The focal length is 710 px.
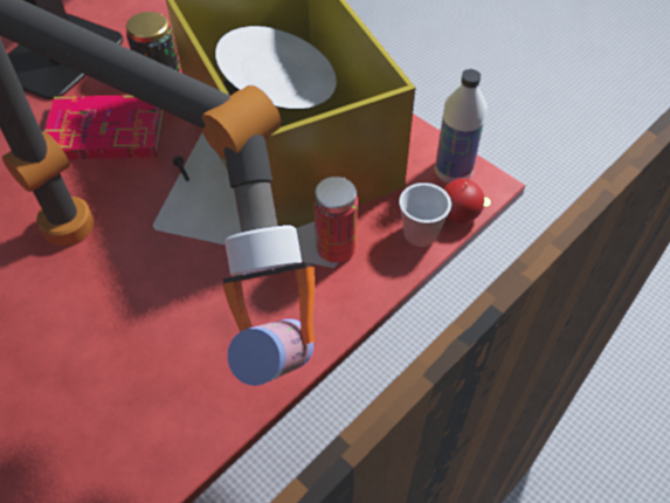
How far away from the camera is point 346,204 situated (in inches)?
40.24

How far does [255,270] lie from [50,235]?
0.512 meters

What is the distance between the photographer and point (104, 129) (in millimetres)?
1277

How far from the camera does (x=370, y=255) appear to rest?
3.734ft

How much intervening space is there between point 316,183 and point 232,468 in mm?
1045

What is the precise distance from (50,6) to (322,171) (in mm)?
636

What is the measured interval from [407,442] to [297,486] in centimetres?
10.4

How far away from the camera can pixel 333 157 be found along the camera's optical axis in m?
1.081

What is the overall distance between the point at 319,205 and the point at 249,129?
0.264m

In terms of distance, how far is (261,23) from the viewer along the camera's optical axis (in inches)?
51.36

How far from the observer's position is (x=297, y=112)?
1330 millimetres

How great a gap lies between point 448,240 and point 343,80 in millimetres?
363

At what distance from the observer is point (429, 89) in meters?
2.746

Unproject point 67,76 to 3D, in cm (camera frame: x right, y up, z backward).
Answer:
(-50.8, 33.2, -138.1)

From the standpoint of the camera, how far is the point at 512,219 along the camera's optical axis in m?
2.362

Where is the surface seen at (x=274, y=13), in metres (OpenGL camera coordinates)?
(-0.109, 0.429, -1.300)

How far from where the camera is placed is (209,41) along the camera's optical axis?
50.57 inches

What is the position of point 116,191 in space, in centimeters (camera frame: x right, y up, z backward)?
(-36.9, 10.2, -122.2)
